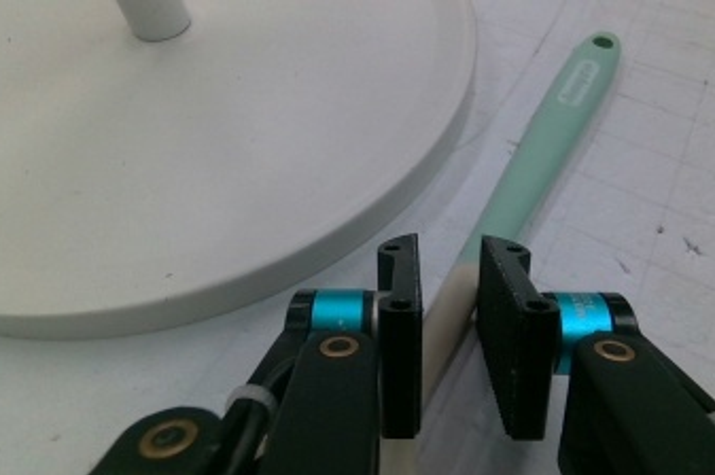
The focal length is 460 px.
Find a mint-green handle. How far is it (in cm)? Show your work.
Location: (556, 128)
Opposite edges: (521, 140), (564, 164)
Span in pixels = sqrt((564 - 521)**2 + (164 - 140)**2) = 49 px
Actual span ~ 1.4 cm
Depth = focal length * actual span / span in pixels = 460 * 1.4 / 49 = 13.1 cm
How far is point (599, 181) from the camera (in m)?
0.133
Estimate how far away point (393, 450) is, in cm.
9.2
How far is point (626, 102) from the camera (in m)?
0.150
